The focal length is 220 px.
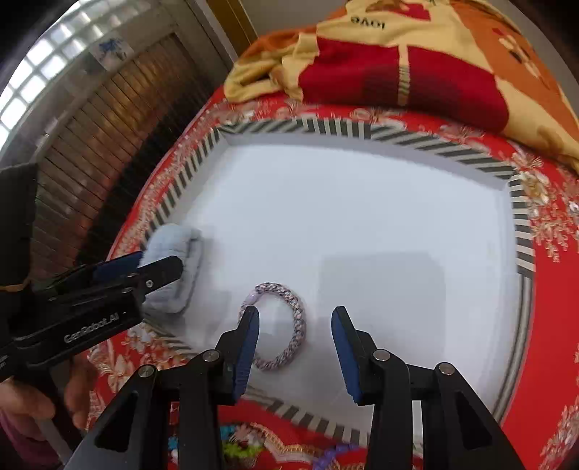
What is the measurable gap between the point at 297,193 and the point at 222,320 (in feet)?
0.423

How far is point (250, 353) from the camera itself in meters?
0.093

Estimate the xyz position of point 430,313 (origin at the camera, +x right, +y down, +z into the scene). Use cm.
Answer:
(9.7, 4.0, 13.1)

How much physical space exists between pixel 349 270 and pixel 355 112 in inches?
7.93

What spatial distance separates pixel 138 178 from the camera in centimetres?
38.0

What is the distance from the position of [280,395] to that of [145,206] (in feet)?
1.013

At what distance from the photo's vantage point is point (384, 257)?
155 mm

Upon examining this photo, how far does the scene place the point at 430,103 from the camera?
174 mm

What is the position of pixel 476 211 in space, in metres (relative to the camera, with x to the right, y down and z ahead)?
(0.161, -0.039, 0.143)

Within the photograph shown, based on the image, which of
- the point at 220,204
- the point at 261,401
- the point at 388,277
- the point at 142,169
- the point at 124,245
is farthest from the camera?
the point at 142,169

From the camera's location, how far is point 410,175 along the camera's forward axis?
0.173 m

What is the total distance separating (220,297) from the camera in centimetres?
18.1

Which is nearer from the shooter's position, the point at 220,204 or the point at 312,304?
the point at 312,304

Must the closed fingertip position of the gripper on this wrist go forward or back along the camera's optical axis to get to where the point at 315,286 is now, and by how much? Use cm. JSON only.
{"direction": "forward", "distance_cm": 3.3}

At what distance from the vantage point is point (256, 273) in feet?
0.590

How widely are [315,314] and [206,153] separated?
8.50 inches

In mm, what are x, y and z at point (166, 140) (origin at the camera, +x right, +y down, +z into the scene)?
(-292, -270, 410)

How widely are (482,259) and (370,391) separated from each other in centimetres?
14.7

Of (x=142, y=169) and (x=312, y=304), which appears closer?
(x=312, y=304)

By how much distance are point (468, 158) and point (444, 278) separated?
11.2 centimetres

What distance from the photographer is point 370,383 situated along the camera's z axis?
67 millimetres

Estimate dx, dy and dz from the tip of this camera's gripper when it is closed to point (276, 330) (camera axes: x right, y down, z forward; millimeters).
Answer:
(-12, 18, 28)

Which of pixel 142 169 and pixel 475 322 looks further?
pixel 142 169

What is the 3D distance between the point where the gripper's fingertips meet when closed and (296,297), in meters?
0.029

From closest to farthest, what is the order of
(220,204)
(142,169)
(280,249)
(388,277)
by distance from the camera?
(388,277) < (280,249) < (220,204) < (142,169)

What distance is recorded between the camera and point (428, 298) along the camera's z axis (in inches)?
5.32

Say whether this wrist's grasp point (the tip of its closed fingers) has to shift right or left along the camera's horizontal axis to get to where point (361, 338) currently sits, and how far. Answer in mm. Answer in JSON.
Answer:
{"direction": "right", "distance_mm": 29}
